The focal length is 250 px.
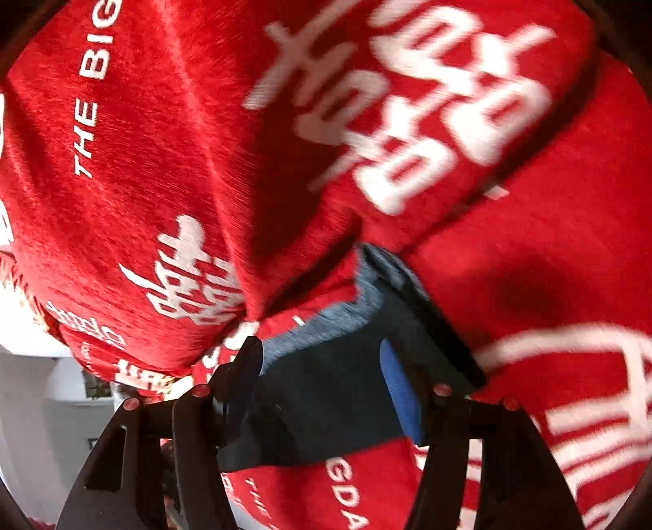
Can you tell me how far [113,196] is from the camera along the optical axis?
0.523 ft

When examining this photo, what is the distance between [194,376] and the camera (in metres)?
0.599

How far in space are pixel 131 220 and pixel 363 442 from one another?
0.986 ft

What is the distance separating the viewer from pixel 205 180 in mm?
170

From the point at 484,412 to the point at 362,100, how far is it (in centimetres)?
14.9

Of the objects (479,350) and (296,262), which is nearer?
(479,350)

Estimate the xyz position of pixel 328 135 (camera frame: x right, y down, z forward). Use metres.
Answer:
(0.005, -0.079, 0.125)

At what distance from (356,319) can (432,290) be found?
0.243 ft

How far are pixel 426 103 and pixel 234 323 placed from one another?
1.261 feet

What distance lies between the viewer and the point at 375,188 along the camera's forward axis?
146mm

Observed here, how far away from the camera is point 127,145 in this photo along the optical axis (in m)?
0.130

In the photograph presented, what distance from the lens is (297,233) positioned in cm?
18.1

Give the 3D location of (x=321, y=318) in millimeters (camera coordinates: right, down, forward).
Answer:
(1, 40, 245)

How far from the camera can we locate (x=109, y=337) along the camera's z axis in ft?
1.324

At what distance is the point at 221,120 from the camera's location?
105 millimetres

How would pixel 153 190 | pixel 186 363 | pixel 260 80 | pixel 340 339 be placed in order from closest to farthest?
1. pixel 260 80
2. pixel 153 190
3. pixel 340 339
4. pixel 186 363

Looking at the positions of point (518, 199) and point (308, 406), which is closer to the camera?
point (518, 199)

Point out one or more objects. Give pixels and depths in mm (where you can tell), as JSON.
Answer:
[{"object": "red blanket", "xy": [529, 265], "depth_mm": 109}, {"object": "pants", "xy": [326, 391], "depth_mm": 234}, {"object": "grey band", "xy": [338, 321]}]
